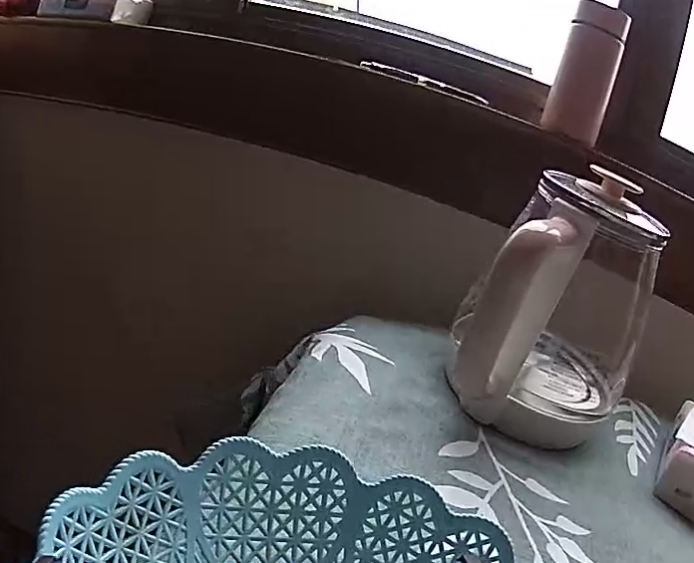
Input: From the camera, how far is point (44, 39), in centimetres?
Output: ~69.8 centimetres.
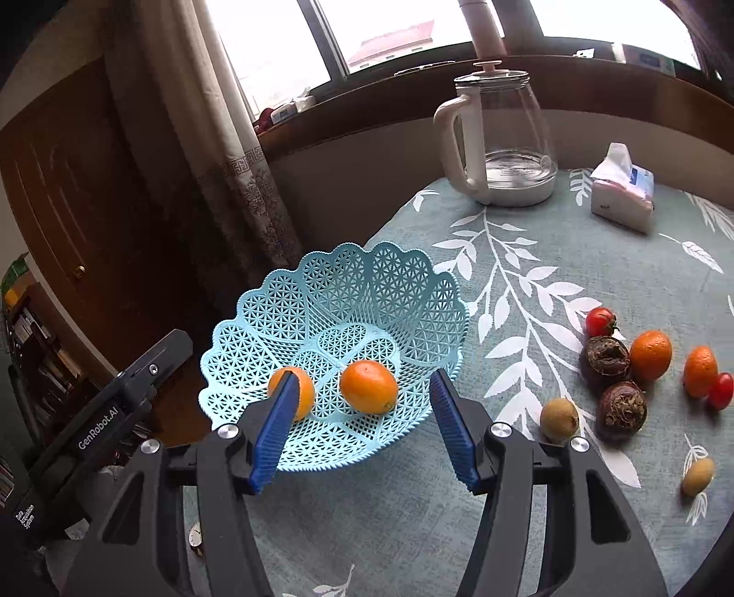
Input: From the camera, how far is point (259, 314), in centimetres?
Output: ~27.1 centimetres.
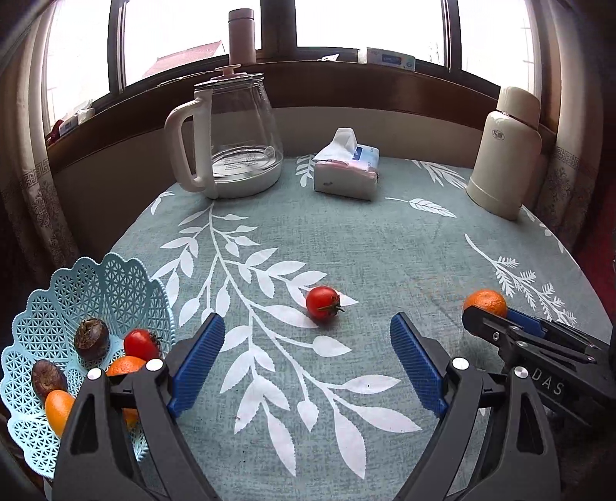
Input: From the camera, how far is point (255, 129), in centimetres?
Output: ~31.9 centimetres.
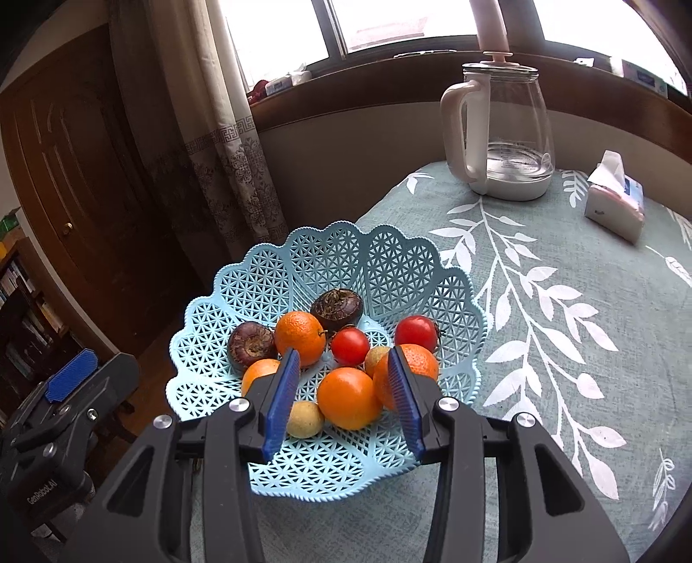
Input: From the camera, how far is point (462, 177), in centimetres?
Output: ~29.8 centimetres.
